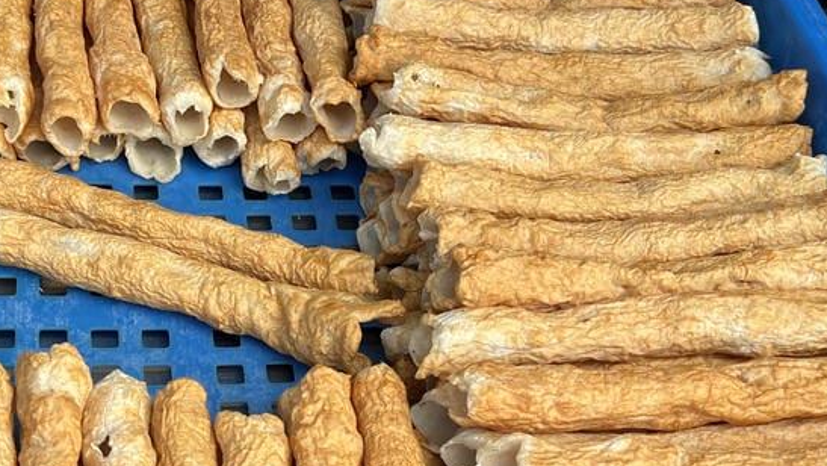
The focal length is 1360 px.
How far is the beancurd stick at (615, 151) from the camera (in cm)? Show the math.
Edge pixels: (361, 137), (810, 151)
Actual size ≈ 21.9 cm
Size in pixels = √((810 − 361)² + (151 − 137)²) = 449 px
Distance from the camera = focal length × actual size ÷ size in pixels = 1360 × 21.9 ÷ 449 = 66.3 cm
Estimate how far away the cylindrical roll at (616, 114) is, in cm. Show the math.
Edge pixels: (378, 96), (805, 101)
Actual size ≈ 21.6 cm
Size in pixels = √((805 − 378)² + (101 − 96)²) = 427 px
Distance from the camera = focal length × actual size ÷ size in pixels = 1360 × 21.6 ÷ 427 = 68.8 cm
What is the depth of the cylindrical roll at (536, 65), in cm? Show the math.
Edge pixels: (353, 57), (763, 78)
Actual size ≈ 20.5 cm
Size in pixels = √((763 − 353)² + (78 − 57)²) = 411 px
Distance from the camera = focal length × actual size ÷ size in pixels = 1360 × 20.5 ÷ 411 = 67.8 cm
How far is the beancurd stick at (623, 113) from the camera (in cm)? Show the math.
Edge pixels: (376, 95), (804, 102)
Actual size ≈ 21.6 cm
Size in pixels = √((804 − 376)² + (102 − 95)²) = 428 px
Distance from the camera = focal length × actual size ÷ size in pixels = 1360 × 21.6 ÷ 428 = 68.6 cm
